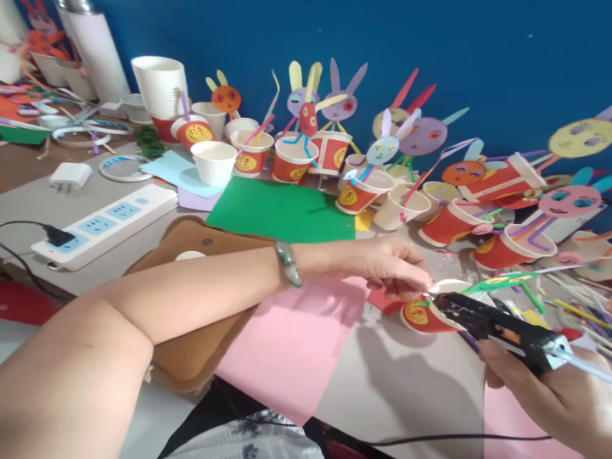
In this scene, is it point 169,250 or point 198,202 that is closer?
point 169,250

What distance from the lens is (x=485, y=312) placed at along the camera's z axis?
215 millimetres

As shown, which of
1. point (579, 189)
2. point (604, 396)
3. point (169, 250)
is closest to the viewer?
point (604, 396)

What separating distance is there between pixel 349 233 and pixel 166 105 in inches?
16.30

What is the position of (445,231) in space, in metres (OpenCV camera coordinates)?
(0.213, 0.007, 0.446)

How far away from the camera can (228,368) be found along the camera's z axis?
0.263m

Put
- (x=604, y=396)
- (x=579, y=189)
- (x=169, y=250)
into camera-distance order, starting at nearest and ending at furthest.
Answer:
(x=604, y=396) → (x=169, y=250) → (x=579, y=189)

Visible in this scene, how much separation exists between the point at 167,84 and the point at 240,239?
360 millimetres

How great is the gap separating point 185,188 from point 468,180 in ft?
1.452

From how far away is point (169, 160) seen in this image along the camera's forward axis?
0.491 metres

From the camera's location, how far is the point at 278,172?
0.489m

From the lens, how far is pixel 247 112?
1.780 feet

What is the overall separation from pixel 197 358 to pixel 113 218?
0.844 ft

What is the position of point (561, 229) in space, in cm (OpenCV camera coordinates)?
(39.7, 0.4, 46.9)

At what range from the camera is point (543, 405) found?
0.187 meters

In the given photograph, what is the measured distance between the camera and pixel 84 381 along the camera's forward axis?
151 millimetres

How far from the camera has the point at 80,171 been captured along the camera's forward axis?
40.2 cm

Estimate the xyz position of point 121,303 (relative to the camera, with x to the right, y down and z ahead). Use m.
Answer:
(-0.160, 0.085, 0.213)

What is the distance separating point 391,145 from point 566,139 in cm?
20.6

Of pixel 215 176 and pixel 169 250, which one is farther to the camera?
pixel 215 176

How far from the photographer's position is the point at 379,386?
0.951ft

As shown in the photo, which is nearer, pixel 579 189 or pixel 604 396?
pixel 604 396

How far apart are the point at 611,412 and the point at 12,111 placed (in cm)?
92.3
